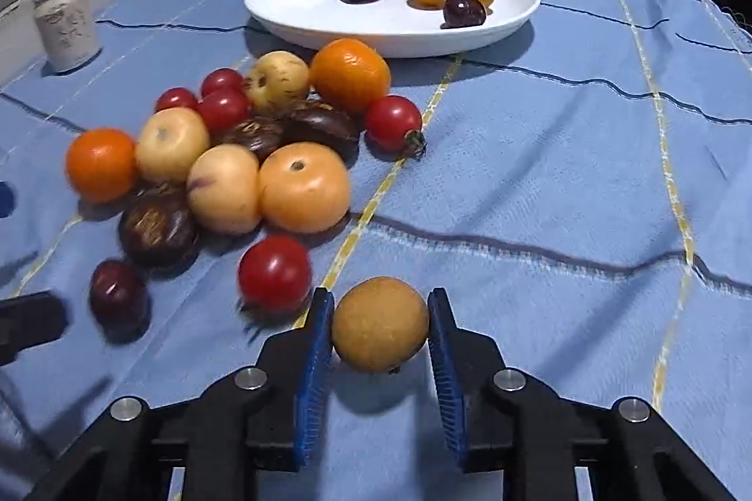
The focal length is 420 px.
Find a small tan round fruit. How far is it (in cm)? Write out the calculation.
Position in the image: (380, 322)
Edges: (337, 353), (420, 296)
Apparent size = √((420 - 337)² + (353 - 296)²) = 101 px
True size ≈ 2.8 cm
Depth = focal length × true size / apparent size = 420 × 2.8 / 101 = 11.6 cm
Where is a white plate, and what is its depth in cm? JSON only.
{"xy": [297, 0], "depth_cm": 36.4}
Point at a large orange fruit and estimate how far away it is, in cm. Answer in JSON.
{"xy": [350, 74], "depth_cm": 22.0}
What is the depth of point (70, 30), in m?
0.313
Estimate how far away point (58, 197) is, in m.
0.211
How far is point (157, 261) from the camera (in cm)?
16.4
